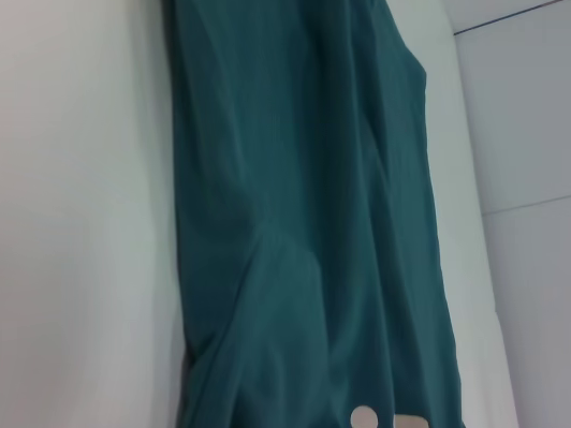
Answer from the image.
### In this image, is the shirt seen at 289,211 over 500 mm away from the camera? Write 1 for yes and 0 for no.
0

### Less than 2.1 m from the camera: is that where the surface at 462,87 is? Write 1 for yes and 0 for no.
1

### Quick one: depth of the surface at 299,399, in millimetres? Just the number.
251

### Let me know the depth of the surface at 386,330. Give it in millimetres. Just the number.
364

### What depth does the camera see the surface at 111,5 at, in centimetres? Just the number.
21.5

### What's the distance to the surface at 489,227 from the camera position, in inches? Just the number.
43.2

